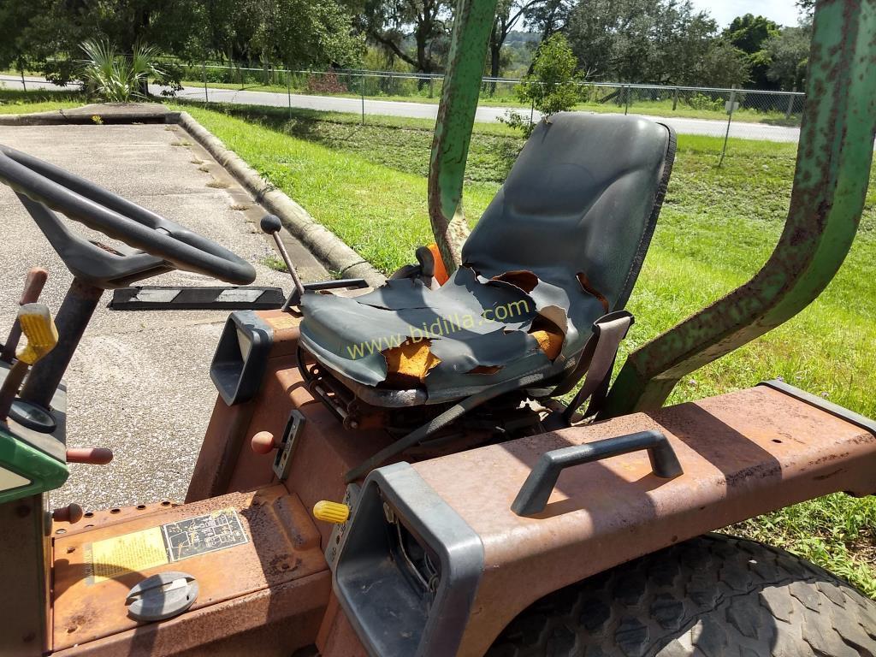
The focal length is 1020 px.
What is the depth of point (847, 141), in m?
1.359
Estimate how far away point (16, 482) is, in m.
1.437
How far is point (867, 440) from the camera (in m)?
1.568
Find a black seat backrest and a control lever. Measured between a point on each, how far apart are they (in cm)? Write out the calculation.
Black seat backrest: pixel (578, 204), depth ≈ 180.9 cm
Control lever: pixel (275, 233), depth ≈ 197.5 cm
Difference in the image plane ≈ 56.6 cm
Depth difference = 197.5 − 180.9 = 16.6 cm
Distance = √(difference in the image plane² + depth difference²) = √(56.6² + 16.6²) = 59.0 cm
